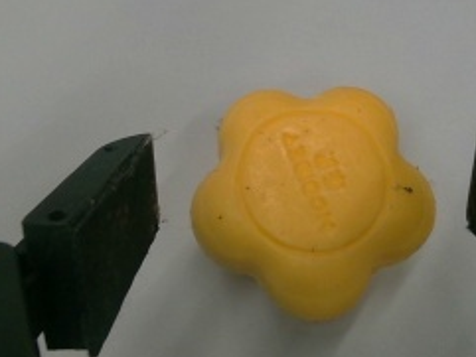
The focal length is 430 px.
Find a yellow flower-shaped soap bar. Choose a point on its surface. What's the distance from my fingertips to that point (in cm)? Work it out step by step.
Where the fingertips would meet: at (305, 162), depth: about 11.4 cm
Yellow flower-shaped soap bar: at (313, 202), depth: about 10.7 cm
Forward = object depth - fingertip depth = 10.7 - 11.4 = -0.7 cm
Right of the fingertips: about 0.1 cm
Down from the fingertips: about 0.9 cm
Distance = sqrt(forward^2 + right^2 + down^2) = sqrt((-0.7)^2 + 0.1^2 + 0.9^2) = 1.1 cm
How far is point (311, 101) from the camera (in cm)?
12.2
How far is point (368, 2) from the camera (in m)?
0.17
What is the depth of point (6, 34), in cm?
17.0
